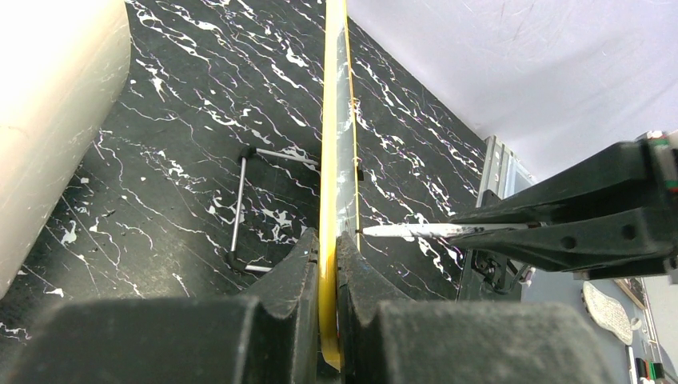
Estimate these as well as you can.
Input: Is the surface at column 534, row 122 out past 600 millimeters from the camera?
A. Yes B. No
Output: A. Yes
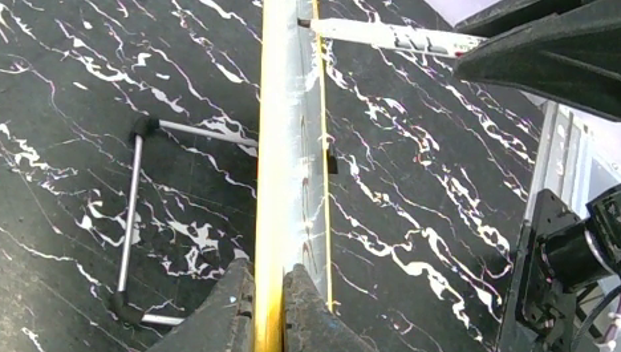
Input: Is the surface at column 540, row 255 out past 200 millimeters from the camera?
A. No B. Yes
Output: B. Yes
